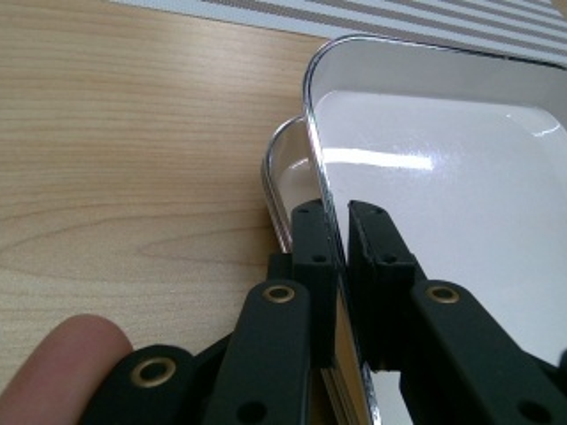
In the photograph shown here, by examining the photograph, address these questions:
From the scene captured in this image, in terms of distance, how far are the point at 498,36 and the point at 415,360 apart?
1.171 feet

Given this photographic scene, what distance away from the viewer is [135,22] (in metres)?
0.18

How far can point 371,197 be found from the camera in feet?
0.47

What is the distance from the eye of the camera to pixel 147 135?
0.497 ft

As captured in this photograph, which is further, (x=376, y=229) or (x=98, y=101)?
(x=98, y=101)

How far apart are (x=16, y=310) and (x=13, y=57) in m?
0.10

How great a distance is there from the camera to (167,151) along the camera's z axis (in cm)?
15.0

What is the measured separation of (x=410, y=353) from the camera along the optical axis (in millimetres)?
70

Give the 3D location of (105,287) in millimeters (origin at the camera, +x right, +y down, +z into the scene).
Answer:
(-53, 23, 117)

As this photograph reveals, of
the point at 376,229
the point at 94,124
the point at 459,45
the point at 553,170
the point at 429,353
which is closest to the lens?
the point at 429,353

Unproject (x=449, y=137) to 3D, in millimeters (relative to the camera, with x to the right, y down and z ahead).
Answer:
(76, -34, 171)

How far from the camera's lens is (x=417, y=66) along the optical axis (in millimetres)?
165

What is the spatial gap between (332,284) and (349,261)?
0.01 metres

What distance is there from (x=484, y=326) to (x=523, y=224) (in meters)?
0.12

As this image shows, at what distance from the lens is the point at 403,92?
174mm

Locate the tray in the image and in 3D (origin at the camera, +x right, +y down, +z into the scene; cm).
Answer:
[459,177], at (7.7, -1.5, 16.3)

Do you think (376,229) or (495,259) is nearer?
(376,229)

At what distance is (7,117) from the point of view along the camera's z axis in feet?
0.45
